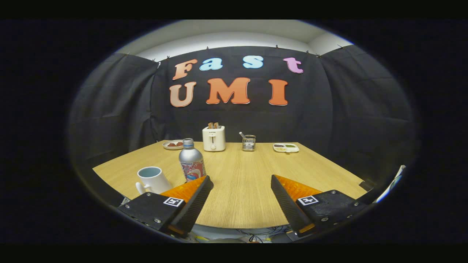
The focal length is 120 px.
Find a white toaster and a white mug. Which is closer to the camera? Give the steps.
White toaster: pixel (214, 138), depth: about 74.2 cm
White mug: pixel (152, 180), depth: about 21.7 cm
Depths: 21.7 < 74.2
Closer: white mug
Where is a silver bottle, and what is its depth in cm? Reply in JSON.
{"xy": [191, 161], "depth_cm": 28.5}
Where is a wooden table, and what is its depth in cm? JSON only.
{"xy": [241, 190], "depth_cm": 33.8}
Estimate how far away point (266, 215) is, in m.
0.210
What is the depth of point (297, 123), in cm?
87.7
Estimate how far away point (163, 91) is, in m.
0.975
